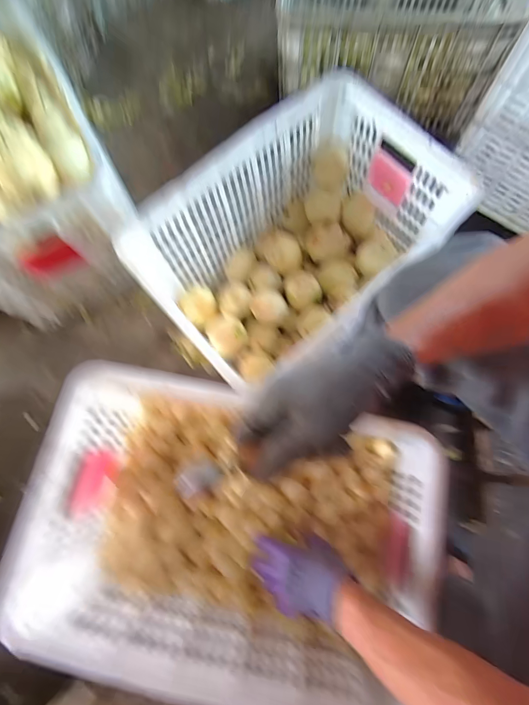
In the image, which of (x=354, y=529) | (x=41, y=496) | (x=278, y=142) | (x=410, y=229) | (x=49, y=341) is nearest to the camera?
(x=41, y=496)

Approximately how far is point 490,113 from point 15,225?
89.4 cm

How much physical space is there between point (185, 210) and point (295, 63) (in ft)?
1.556

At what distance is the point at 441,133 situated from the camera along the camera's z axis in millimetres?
897

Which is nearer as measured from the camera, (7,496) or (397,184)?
(397,184)

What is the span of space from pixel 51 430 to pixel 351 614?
431 mm

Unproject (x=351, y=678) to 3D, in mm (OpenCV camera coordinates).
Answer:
(120, 440, 463)

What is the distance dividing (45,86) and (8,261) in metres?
0.340

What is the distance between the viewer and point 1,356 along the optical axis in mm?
870

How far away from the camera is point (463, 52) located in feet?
2.404

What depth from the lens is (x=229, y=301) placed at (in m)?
0.771

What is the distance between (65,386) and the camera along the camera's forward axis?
0.485m

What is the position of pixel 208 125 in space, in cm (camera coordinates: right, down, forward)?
(-16.2, -67.5, 103.5)

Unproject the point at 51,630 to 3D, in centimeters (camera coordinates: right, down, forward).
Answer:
(-27.0, 35.6, 45.4)

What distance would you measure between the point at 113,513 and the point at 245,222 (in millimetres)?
619

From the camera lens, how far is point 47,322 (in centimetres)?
83.2

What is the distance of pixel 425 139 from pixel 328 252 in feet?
0.853

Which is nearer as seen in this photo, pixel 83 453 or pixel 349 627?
pixel 349 627

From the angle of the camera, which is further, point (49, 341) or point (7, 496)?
point (49, 341)

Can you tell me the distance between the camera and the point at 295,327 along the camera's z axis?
2.420ft

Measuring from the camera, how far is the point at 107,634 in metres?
0.475

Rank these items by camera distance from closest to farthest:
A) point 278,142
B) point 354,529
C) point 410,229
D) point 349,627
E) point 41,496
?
1. point 349,627
2. point 41,496
3. point 354,529
4. point 278,142
5. point 410,229

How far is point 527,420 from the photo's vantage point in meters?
0.402
